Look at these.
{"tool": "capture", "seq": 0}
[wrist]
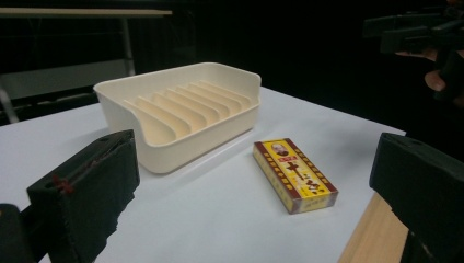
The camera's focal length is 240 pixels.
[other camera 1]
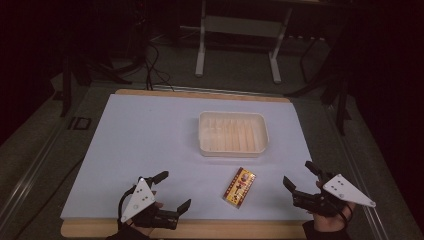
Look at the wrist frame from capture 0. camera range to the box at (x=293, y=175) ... 29 centimeters
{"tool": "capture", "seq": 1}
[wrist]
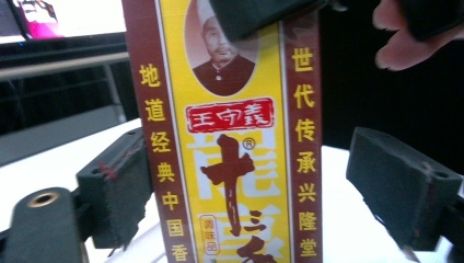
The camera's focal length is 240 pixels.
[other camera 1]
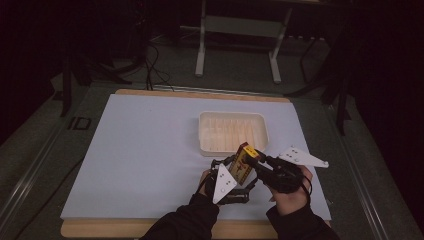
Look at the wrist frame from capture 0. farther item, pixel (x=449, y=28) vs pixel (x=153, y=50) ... pixel (x=153, y=50)
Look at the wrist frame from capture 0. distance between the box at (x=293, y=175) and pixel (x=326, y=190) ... 4 centimeters
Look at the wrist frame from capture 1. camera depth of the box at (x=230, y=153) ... 8 centimeters
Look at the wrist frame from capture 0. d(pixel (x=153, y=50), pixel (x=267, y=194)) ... 246 centimeters
